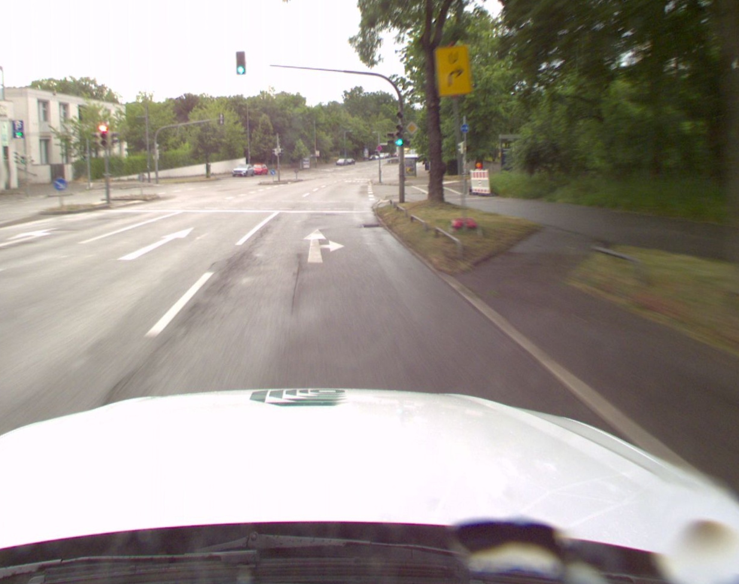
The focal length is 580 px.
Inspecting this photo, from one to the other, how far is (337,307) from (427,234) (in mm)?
5160

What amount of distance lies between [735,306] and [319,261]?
18.7ft

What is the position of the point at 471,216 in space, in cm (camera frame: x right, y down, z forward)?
(232, -178, 1399)

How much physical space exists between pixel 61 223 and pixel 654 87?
14.6 meters

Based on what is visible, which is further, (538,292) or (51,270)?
(51,270)

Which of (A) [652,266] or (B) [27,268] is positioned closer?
(A) [652,266]

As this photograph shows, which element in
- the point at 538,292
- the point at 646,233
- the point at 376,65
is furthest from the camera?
the point at 376,65

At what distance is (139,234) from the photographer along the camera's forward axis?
12864mm

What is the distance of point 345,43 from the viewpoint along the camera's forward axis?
20.3 metres

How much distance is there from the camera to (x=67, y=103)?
5409 cm

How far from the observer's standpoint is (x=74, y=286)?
7.30 meters

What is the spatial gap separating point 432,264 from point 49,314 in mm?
5512

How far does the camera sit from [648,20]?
34.4ft

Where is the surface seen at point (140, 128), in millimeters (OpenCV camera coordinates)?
(-25442, -17437, 59624)

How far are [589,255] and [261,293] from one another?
17.5 feet

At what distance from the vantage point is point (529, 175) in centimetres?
2406

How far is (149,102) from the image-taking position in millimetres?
61993

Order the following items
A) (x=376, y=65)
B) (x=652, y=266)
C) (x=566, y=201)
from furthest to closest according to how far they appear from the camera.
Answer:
(x=376, y=65)
(x=566, y=201)
(x=652, y=266)

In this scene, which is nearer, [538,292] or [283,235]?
[538,292]

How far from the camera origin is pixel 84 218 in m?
16.2

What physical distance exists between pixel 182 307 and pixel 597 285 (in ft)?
15.4

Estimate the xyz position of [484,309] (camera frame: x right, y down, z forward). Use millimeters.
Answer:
(1173, 141, 6542)

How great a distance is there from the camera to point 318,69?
70.8 ft
